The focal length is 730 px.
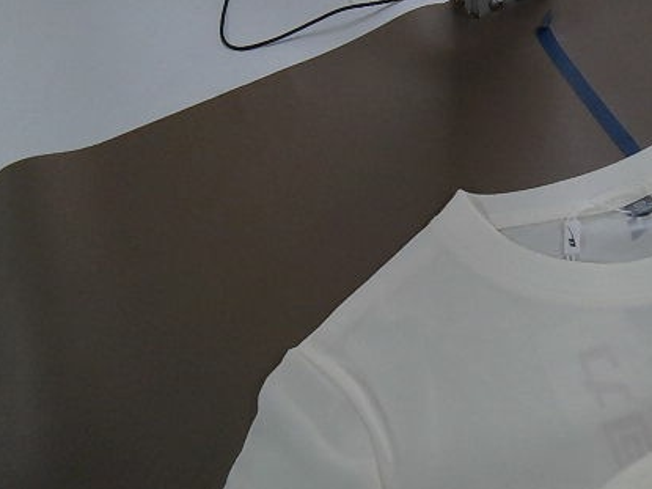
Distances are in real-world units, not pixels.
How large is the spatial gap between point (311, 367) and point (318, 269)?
0.06 m

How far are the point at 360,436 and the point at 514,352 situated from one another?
8.6 cm

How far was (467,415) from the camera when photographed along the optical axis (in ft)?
1.12

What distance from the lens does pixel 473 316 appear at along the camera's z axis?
36.9 cm

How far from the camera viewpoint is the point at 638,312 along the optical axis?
34.9 centimetres

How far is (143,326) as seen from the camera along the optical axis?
41.5cm

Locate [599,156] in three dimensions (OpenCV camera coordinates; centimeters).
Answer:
(15.5, -5.0, 40.6)

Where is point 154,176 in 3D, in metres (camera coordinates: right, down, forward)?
(-0.110, -0.043, 0.478)

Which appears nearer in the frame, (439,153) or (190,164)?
(439,153)

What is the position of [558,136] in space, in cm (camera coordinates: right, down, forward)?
(13.6, -6.4, 42.1)

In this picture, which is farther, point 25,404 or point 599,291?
point 25,404

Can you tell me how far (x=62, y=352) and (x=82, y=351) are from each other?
1.3 centimetres

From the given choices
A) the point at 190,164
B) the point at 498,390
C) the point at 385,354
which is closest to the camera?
the point at 498,390

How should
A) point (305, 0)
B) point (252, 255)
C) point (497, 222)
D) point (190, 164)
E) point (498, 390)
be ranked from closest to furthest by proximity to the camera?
point (498, 390)
point (497, 222)
point (252, 255)
point (190, 164)
point (305, 0)

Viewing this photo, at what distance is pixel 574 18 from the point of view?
47.1 cm

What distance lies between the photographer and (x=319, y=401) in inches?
14.23

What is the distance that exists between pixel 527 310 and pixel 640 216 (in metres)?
0.08

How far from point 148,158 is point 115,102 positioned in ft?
0.77

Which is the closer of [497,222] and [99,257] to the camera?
[497,222]

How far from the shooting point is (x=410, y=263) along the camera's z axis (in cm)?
39.6

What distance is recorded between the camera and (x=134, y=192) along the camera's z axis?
47.5 cm

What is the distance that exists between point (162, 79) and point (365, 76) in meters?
0.28

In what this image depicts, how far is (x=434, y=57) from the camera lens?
480mm
